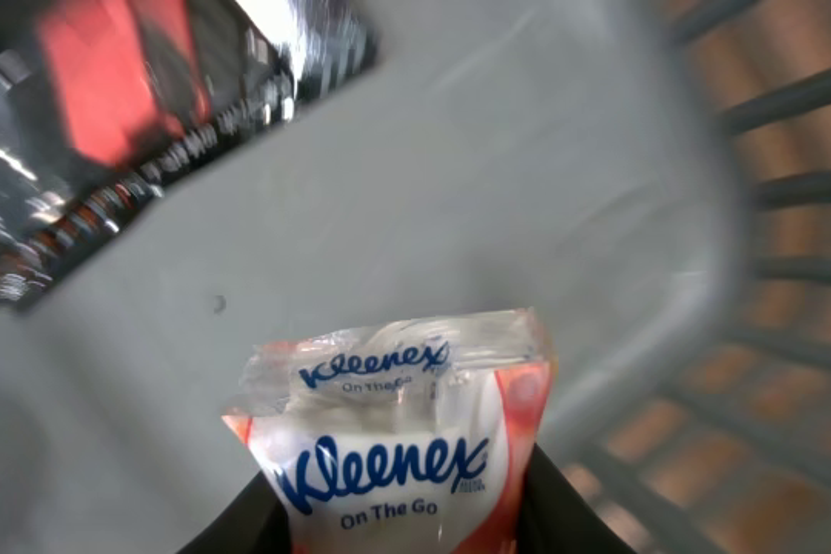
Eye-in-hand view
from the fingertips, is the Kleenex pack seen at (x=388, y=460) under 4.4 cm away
yes
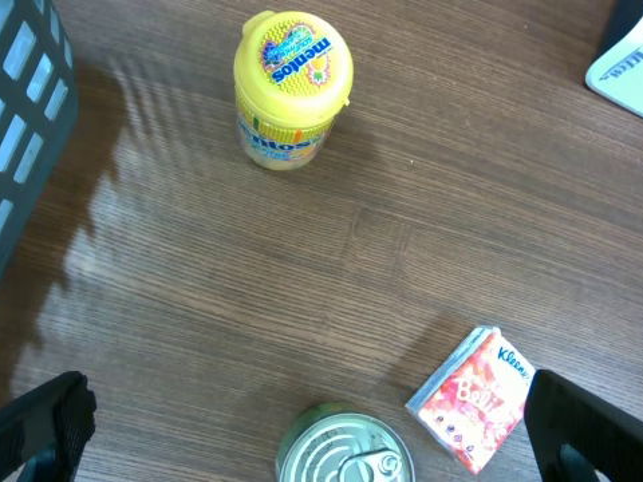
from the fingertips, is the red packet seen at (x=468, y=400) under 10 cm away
no
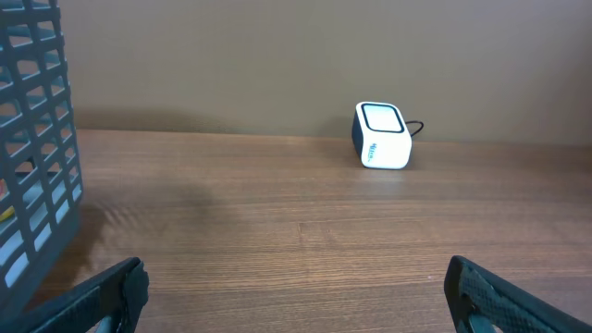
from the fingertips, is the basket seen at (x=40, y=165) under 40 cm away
yes
